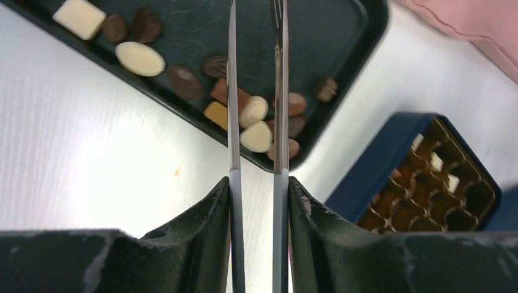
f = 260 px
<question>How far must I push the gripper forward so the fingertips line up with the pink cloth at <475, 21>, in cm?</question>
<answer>26 centimeters</answer>
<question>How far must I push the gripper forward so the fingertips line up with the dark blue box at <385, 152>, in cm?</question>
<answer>10 centimeters</answer>
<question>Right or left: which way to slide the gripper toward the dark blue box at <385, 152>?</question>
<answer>Right</answer>
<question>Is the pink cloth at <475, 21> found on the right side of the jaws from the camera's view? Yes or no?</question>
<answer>Yes</answer>
